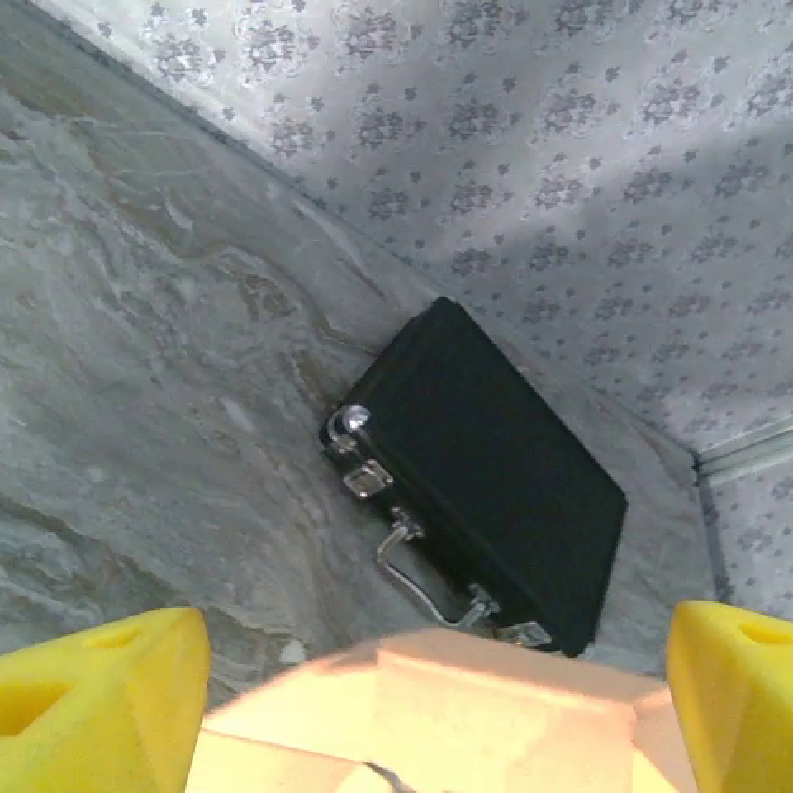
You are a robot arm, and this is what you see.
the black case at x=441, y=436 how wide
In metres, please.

Approximately 0.299 metres.

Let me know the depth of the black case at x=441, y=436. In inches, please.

Approximately 21.2 inches.

